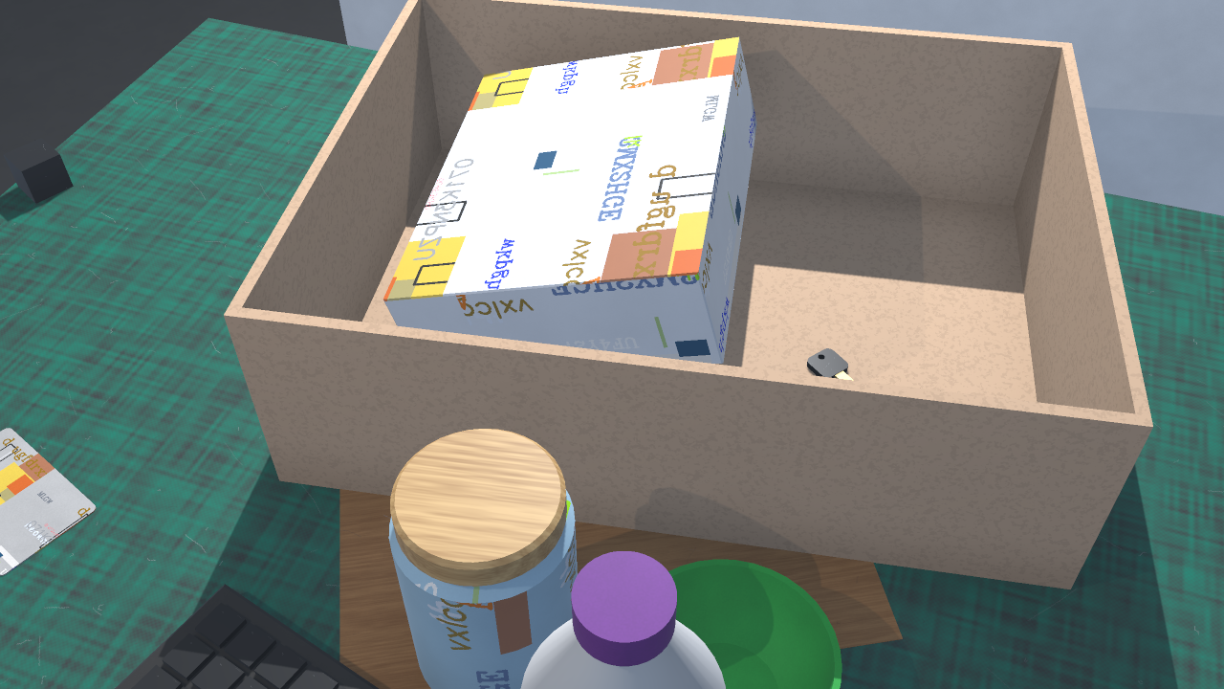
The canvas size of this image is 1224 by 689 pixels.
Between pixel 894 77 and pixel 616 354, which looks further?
pixel 894 77

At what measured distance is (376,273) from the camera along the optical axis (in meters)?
0.695

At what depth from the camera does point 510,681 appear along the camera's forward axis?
48.2cm

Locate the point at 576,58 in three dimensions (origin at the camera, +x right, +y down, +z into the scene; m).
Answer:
(-0.023, -0.182, 0.731)

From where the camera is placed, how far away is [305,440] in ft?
1.874

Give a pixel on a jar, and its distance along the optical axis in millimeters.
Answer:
[482,555], 428 millimeters

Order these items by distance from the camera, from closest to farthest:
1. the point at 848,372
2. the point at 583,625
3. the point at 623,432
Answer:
the point at 583,625, the point at 623,432, the point at 848,372

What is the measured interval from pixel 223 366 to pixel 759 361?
12.10 inches

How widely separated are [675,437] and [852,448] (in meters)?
0.079

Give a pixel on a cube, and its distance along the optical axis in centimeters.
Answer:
(38,170), 75.3 centimeters

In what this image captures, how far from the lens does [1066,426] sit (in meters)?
0.475

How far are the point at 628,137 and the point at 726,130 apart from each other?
5.3 centimetres

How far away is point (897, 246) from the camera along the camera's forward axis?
2.381 feet

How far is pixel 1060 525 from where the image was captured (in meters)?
0.520

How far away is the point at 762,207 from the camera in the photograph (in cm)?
75.4

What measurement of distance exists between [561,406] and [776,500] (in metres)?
0.113

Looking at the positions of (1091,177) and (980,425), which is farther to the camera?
(1091,177)

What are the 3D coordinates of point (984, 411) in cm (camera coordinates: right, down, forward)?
(15.5, 2.8, 47.7)

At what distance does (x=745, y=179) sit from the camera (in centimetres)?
66.2
